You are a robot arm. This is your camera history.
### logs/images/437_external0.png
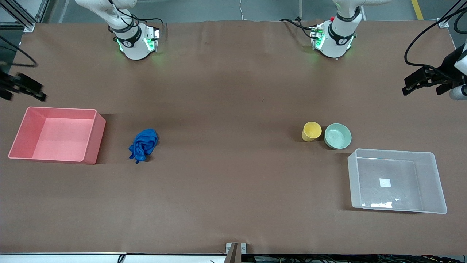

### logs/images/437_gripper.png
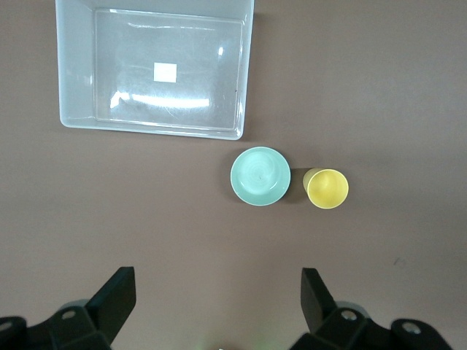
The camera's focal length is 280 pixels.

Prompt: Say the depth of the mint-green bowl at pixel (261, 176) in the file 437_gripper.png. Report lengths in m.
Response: 0.605 meters

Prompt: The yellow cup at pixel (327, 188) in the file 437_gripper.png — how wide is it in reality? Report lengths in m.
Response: 0.086 meters

